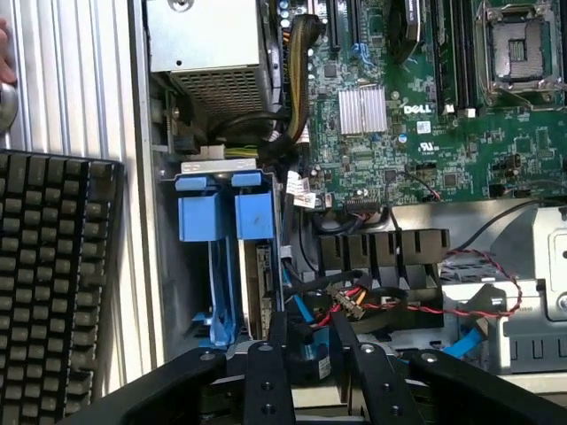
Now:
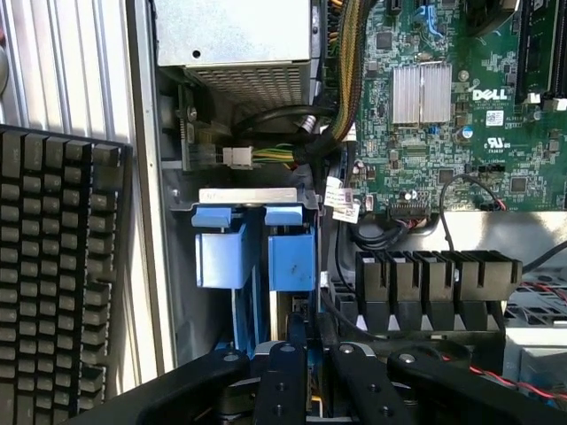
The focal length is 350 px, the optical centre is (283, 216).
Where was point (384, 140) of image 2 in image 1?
[336, 148]
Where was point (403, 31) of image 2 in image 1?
[344, 63]
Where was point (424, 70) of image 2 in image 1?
[363, 91]
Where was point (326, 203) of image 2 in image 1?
[288, 191]
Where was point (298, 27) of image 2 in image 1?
[247, 42]
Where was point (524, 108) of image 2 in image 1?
[445, 118]
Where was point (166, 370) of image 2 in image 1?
[154, 307]
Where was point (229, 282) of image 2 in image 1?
[206, 235]
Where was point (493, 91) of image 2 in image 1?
[420, 106]
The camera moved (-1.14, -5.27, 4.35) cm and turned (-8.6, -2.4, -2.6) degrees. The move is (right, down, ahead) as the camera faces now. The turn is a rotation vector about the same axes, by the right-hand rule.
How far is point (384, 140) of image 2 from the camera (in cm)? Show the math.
Match in image 1: (336, 148)
Lens distortion: small
Corrected for the turn = (336, 148) rotated by (8.6, 2.4, 2.6) degrees = (358, 94)
Parallax in y = 94 - 140 = -46 px
Pixels from centre = 94 - 216 = -122 px
Depth = (focal length * move down - pixels from centre * move ahead) / parallax = (350 * (-5.27) - (-122) * 4.35) / (-46) = (-1844.5 - (-530.7)) / (-46) = -1313.8 / (-46) = 28.6 cm
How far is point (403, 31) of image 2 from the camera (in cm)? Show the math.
Match in image 1: (344, 63)
Lens distortion: small
Corrected for the turn = (344, 63) rotated by (8.6, 2.4, 2.6) degrees = (374, -3)
Parallax in y = -3 - 31 = -34 px
Pixels from centre = -3 - 216 = -219 px
Depth = (focal length * move down - pixels from centre * move ahead) / parallax = (350 * (-5.27) - (-219) * 4.35) / (-34) = (-1844.5 - (-952.65)) / (-34) = -891.85 / (-34) = 26.2 cm
